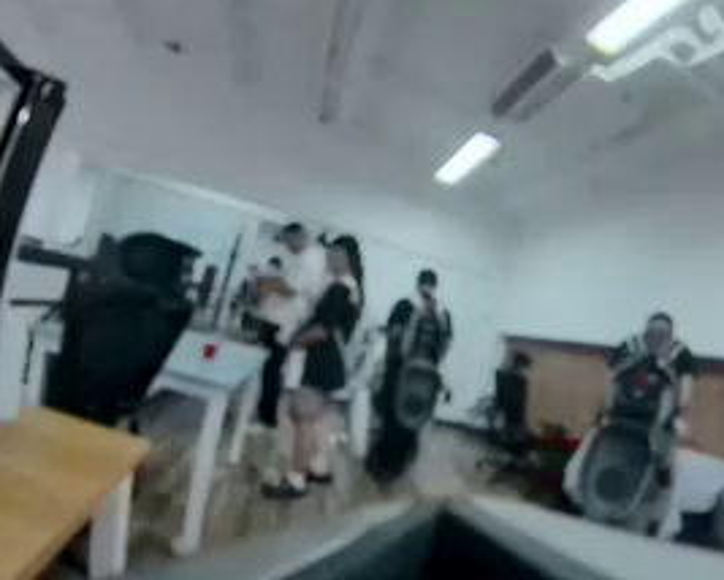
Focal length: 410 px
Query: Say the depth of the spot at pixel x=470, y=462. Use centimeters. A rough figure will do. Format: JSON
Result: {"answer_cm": 341}
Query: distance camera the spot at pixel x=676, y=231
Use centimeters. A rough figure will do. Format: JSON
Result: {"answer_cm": 269}
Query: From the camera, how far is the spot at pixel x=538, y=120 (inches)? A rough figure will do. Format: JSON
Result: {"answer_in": 130}
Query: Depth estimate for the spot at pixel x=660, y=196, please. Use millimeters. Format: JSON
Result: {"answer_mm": 2945}
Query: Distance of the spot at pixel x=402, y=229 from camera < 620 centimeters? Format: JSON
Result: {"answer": true}
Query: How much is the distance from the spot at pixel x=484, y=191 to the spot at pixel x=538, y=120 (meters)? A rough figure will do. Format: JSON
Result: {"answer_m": 1.79}
